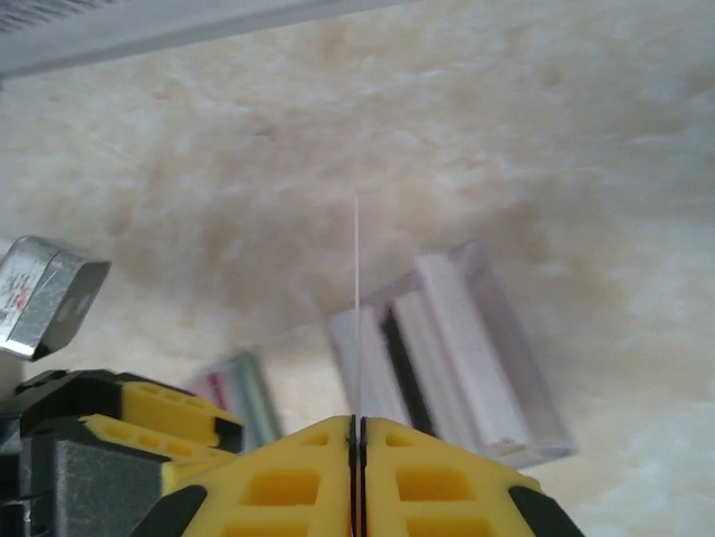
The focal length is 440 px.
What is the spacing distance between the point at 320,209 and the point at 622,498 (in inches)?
10.03

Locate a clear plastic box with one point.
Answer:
(469, 347)

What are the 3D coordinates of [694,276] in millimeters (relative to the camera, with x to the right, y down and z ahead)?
(175, 2, 225)

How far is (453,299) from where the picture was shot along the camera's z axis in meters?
0.188

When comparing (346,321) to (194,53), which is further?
(194,53)

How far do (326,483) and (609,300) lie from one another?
225 millimetres

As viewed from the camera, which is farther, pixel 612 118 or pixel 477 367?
pixel 612 118

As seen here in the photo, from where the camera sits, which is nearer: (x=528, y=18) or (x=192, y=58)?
(x=528, y=18)

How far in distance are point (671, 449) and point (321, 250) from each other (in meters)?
0.235

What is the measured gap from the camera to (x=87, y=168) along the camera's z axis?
477mm

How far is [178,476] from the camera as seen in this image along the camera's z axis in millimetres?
154

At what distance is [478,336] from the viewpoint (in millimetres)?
179

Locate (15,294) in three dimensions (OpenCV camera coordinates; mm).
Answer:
(-120, 7, 152)

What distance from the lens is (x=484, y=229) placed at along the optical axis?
277mm

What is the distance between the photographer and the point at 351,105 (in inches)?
13.67

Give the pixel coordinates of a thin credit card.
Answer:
(358, 292)

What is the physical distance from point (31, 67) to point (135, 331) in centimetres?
47.1

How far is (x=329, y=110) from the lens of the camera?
35.6 centimetres

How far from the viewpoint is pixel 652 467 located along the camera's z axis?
212 millimetres
